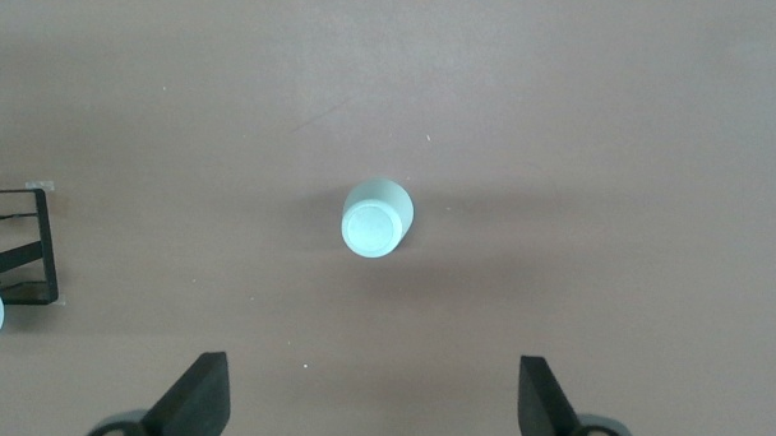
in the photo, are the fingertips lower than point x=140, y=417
no

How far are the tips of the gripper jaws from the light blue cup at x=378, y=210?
29.5 centimetres

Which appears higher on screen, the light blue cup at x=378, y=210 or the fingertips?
the light blue cup at x=378, y=210

